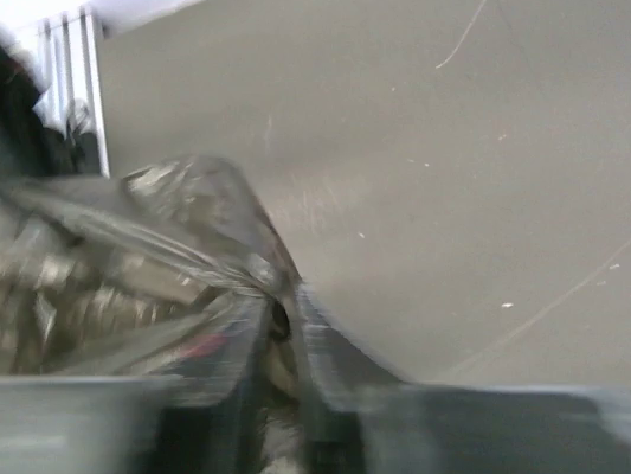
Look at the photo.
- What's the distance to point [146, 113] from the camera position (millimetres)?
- It's 600 millimetres away.
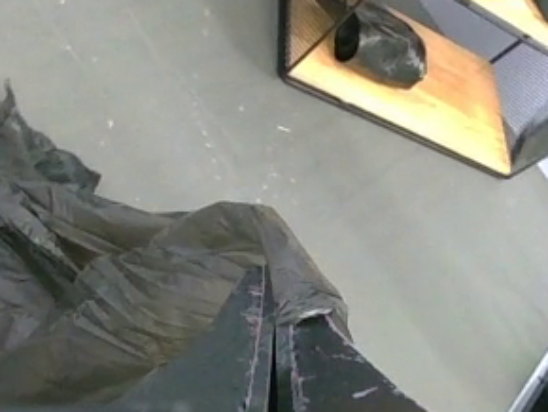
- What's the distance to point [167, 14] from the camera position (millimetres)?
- It's 612 millimetres away.
